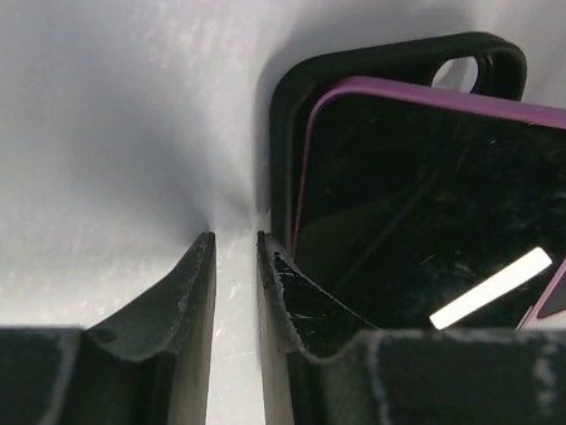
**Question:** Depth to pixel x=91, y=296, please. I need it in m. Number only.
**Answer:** 0.138

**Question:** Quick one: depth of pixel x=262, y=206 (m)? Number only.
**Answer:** 0.150

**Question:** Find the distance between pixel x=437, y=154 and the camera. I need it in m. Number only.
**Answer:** 0.144

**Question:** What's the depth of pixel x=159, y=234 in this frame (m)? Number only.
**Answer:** 0.136

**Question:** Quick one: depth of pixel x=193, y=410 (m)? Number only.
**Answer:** 0.088

